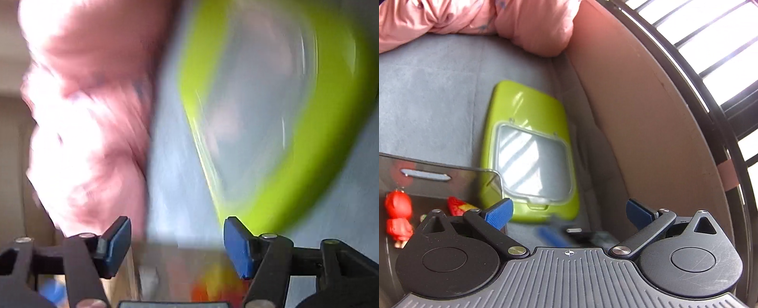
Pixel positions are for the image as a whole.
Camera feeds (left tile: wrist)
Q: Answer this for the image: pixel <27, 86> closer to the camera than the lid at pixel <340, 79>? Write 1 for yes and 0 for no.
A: 0
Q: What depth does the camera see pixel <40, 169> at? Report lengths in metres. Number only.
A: 0.799
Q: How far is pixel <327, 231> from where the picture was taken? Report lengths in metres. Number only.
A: 0.177
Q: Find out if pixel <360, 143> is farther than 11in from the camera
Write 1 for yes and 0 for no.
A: 0
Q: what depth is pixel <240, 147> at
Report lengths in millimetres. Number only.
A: 277
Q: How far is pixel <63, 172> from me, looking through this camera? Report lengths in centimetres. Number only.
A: 67.1
